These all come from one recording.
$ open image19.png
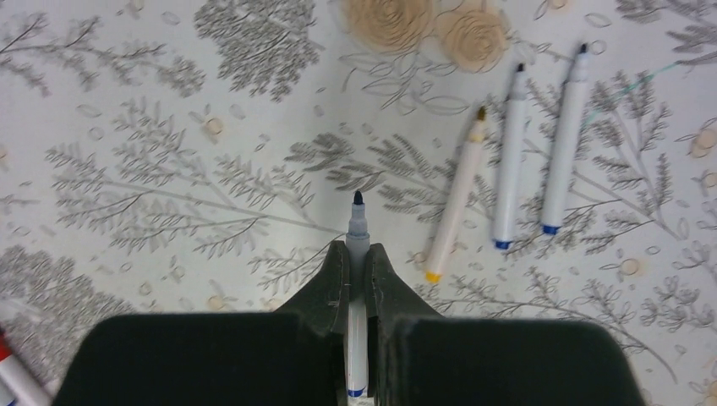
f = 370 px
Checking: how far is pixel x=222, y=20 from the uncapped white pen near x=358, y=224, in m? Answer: ~0.118 metres
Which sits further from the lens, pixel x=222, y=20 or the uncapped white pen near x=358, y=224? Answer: pixel x=222, y=20
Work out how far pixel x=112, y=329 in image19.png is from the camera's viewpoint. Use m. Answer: ~0.034 metres
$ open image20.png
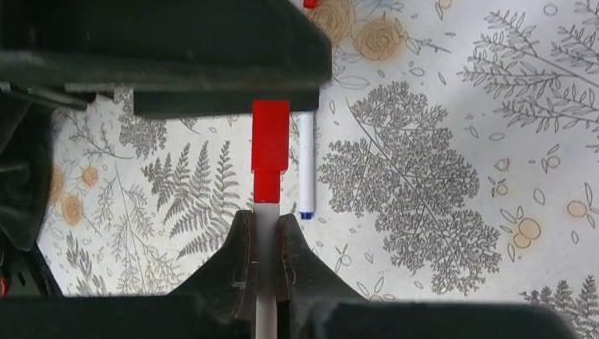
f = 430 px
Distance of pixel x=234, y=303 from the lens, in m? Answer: ~0.073 metres
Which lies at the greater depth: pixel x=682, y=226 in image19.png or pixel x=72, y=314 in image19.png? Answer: pixel x=72, y=314 in image19.png
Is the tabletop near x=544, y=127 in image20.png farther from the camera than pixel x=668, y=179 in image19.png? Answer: yes
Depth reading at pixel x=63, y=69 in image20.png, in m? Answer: ~0.097 metres
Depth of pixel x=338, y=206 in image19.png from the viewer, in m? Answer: ~0.188 metres
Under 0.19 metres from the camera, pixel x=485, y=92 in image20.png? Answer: no
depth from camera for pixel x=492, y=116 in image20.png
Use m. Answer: ~0.249 metres
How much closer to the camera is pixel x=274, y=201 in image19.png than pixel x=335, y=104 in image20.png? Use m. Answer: 0.100 metres
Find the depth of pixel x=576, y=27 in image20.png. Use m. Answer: ~0.236 metres
